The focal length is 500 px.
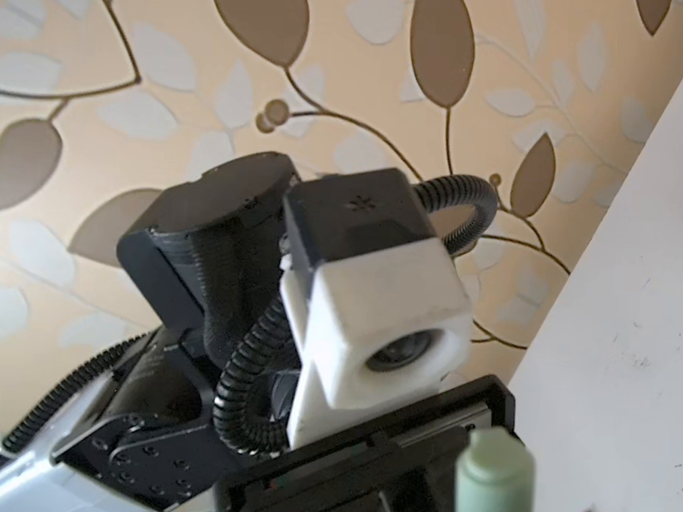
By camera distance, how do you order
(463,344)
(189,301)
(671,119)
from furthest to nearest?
(671,119) → (189,301) → (463,344)

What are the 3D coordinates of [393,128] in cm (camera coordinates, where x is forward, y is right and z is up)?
(64.1, 7.1, 15.1)

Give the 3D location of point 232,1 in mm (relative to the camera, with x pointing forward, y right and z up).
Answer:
(613, -107, 261)

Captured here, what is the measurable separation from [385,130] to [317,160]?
91 millimetres

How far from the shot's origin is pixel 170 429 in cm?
24.1

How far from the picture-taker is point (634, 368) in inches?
16.71

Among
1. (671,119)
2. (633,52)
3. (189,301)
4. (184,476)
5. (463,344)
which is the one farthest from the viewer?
(633,52)

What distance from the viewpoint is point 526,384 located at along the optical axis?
0.60 metres

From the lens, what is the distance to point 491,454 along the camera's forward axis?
81 mm

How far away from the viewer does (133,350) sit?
30.2 centimetres

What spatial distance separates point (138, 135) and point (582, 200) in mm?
557

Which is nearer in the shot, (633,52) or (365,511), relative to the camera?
(365,511)

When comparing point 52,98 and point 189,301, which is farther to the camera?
point 52,98

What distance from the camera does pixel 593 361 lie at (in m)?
0.49

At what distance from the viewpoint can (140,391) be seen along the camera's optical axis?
251 millimetres

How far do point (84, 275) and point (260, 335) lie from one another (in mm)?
584

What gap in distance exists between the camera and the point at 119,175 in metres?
0.66

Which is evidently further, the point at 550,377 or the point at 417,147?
the point at 417,147

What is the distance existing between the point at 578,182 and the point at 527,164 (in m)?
0.08

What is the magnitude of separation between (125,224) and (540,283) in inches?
20.89

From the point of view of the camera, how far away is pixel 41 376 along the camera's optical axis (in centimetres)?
72.4

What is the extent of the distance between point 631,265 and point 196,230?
47.1 cm

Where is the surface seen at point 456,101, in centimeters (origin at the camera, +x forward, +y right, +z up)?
(63.1, 15.0, 18.6)
